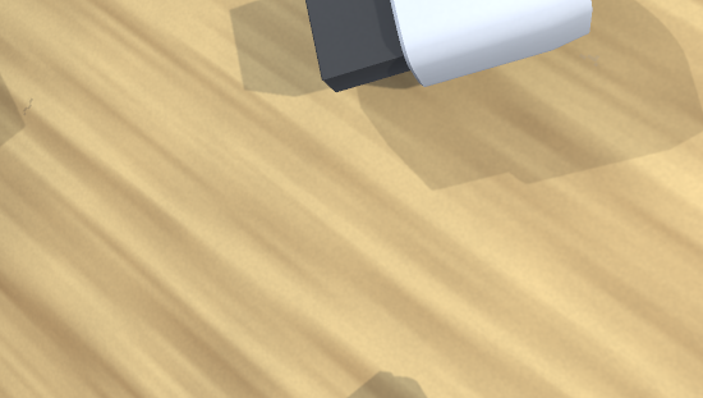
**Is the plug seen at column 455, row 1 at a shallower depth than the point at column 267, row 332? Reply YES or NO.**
YES

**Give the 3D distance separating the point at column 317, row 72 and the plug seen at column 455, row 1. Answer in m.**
0.034

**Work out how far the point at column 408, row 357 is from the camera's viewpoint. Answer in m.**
0.127

